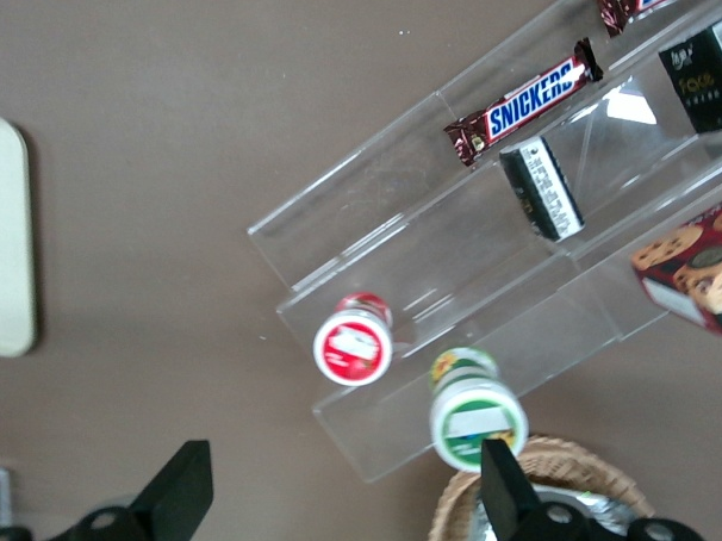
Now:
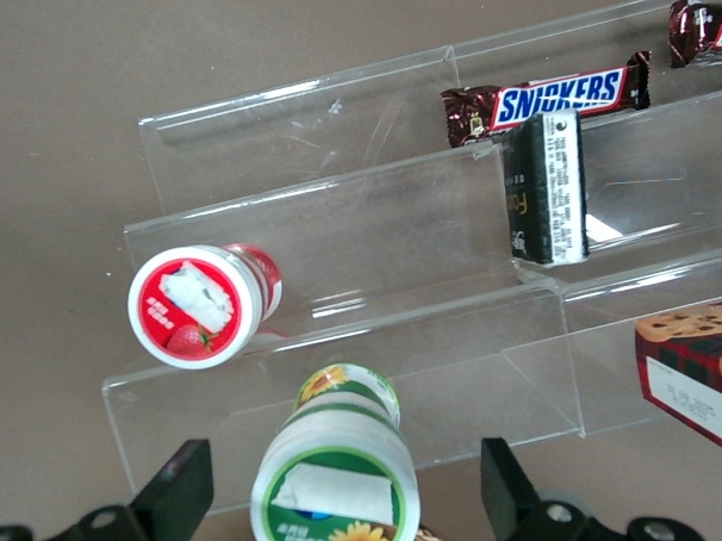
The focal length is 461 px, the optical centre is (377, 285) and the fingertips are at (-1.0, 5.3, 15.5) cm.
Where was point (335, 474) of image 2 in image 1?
[471, 413]
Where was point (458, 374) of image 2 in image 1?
[524, 330]
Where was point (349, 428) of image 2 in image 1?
[469, 388]
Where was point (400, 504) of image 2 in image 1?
[511, 417]
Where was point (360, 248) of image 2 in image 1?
[430, 266]
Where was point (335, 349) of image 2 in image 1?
[441, 341]
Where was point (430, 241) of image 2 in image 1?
[476, 243]
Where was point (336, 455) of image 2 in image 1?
[468, 404]
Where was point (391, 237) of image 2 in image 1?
[448, 251]
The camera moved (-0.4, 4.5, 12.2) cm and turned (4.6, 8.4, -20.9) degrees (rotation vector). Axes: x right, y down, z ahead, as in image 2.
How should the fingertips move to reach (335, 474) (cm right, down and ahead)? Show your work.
In image 1: (471, 413)
Lens distortion: small, but there's too little parallax to triangulate reliably
Depth ≈ 14.4 cm
Right of the camera = (x - centre x) · depth / focal length = (335 - 377) · 14.4 / 461 = -1.3 cm
Down from the camera = (y - centre y) · depth / focal length = (474 - 285) · 14.4 / 461 = 5.9 cm
From the fingertips = (right, down, depth) - fingertips = (-1.3, 5.9, 14.4) - (-1.0, 5.3, 15.5) = (-0.3, 0.6, -1.1) cm
Between the fingers? yes
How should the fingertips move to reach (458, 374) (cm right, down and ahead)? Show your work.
In image 1: (524, 330)
Lens distortion: small
Without the rotation = (524, 330) rotated by (-4.6, -8.4, 20.9) degrees = (424, 402)
Shift in x = 424 - 458 = -34 px
Pixels from centre = 424 - 377 = 47 px
Depth = (focal length · move right - pixels from centre · move ahead) / shift = (461 · (-0.4) - 47 · 12.2) / (-34) = (-184.4 - 573.4) / (-34) = -757.8 / (-34) = 22.3 cm
Right of the camera = (x - centre x) · depth / focal length = (458 - 377) · 22.3 / 461 = 3.9 cm
Down from the camera = (y - centre y) · depth / focal length = (374 - 285) · 22.3 / 461 = 4.3 cm
From the fingertips = (right, down, depth) - fingertips = (3.9, 4.3, 22.3) - (-1.0, 5.3, 15.5) = (4.9, -1.0, 6.8) cm
Between the fingers? no
